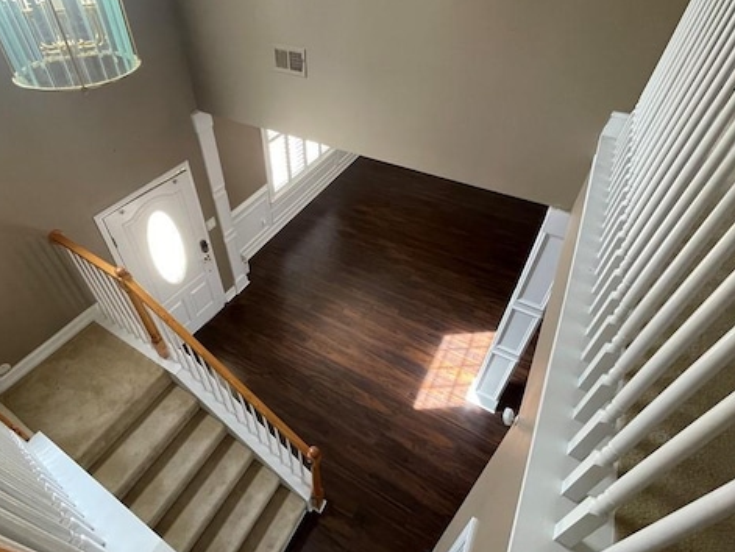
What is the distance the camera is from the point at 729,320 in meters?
1.15

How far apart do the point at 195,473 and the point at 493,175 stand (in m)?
2.94

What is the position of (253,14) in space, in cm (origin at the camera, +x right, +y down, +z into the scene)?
(-79, -181, 276)

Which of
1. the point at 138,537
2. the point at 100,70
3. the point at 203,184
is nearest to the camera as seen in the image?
the point at 100,70

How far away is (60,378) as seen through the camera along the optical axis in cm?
302

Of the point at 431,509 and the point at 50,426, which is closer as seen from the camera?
the point at 50,426

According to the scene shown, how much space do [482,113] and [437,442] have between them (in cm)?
274

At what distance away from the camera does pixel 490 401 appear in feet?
13.5

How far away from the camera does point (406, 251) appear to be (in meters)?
5.64

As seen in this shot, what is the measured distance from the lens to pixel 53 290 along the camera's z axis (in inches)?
117

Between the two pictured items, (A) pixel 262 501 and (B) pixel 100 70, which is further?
(A) pixel 262 501

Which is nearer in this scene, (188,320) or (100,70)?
(100,70)

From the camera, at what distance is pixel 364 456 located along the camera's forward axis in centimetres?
375

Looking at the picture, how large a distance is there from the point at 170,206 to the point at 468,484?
3440mm

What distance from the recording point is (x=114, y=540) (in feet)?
6.71

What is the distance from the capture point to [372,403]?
13.4 ft

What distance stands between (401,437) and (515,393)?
1185 mm

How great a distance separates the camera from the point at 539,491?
3.36ft

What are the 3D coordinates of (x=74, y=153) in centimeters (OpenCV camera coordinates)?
(-204, -85, 272)

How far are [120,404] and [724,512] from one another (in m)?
3.30

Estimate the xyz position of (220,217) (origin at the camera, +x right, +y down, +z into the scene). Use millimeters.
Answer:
(-1564, -629, 4350)

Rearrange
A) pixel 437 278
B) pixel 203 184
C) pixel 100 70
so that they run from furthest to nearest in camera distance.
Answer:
pixel 437 278 → pixel 203 184 → pixel 100 70

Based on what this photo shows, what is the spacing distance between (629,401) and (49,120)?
3255mm
